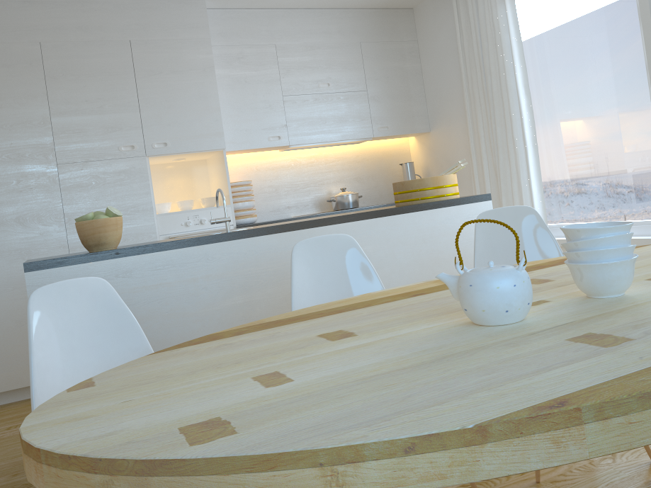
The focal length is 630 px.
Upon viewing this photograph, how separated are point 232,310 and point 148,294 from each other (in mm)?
391

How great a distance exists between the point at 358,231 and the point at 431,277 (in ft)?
1.63

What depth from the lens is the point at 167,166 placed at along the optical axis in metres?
5.14

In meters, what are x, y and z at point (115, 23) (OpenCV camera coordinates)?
(-1.52, -1.59, 4.41)

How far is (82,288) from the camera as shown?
6.14ft

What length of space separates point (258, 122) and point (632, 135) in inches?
108

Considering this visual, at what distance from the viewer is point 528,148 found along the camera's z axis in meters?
4.53

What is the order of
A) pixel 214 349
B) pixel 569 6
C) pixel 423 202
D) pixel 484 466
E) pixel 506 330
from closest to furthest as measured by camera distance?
1. pixel 484 466
2. pixel 506 330
3. pixel 214 349
4. pixel 423 202
5. pixel 569 6

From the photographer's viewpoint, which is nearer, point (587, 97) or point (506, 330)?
point (506, 330)

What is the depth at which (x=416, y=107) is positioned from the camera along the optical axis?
18.6ft

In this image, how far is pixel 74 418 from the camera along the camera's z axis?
103cm

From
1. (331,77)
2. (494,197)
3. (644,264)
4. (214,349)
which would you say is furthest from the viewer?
(331,77)

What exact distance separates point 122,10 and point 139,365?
379 cm

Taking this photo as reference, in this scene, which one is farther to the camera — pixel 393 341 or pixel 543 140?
pixel 543 140

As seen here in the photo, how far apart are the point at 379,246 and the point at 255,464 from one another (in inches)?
98.6

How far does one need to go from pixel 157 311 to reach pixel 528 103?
3.10m

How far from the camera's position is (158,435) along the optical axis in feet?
2.90

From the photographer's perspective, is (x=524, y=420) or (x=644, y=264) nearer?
(x=524, y=420)

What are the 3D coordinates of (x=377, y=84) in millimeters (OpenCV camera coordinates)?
(468, -1420, 5512)

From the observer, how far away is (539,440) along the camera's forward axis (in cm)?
77

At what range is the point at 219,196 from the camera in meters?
5.04

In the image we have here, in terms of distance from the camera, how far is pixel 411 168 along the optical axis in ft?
19.1

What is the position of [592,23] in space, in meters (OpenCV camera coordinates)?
(1.75, -1.45, 4.04)
